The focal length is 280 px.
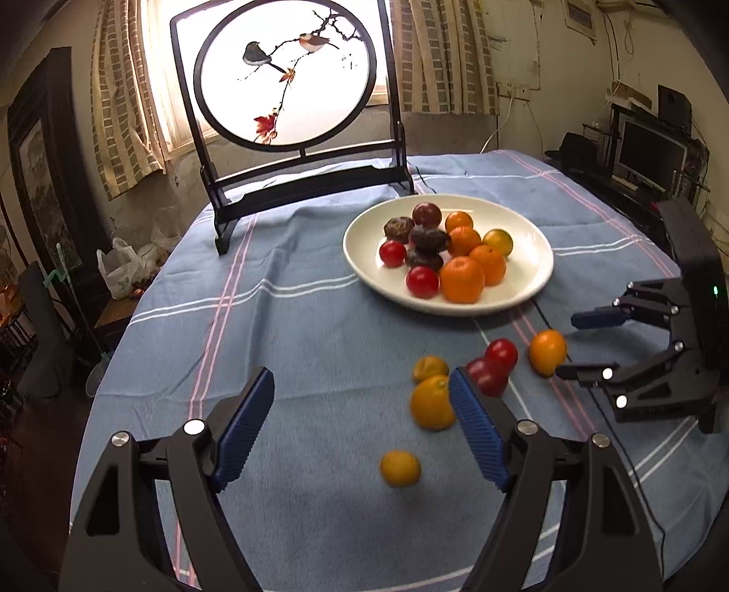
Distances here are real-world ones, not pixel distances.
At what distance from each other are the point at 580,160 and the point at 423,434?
137.8 centimetres

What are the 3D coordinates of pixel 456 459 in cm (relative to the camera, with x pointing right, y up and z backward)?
(6.7, -11.2, -16.5)

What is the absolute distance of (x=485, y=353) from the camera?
0.691ft

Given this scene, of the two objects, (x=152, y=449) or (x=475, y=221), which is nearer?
(x=152, y=449)

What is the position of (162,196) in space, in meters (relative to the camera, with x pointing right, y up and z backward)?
(-0.920, 0.477, -0.997)

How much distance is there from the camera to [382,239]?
36.5 centimetres

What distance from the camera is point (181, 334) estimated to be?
28.6cm

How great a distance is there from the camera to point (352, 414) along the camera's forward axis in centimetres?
20.4

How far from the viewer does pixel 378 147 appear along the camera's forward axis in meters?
0.44

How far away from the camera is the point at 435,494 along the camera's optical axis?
14.9cm

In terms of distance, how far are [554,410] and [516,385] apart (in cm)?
4.2

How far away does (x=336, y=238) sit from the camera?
40.5 centimetres

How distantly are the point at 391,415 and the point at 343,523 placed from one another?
8.9 centimetres

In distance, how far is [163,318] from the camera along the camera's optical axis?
30.7cm

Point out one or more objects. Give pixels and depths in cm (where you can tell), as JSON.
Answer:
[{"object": "black stand", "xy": [291, 82], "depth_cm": 33.9}, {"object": "white plate", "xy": [528, 283]}, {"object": "yellow-orange fruit", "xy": [431, 401], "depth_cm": 17.1}, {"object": "red tomato", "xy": [501, 354], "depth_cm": 19.9}]

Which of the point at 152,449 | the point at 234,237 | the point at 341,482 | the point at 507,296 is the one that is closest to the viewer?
the point at 152,449

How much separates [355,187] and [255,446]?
0.44 meters

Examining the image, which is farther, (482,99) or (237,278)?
(482,99)
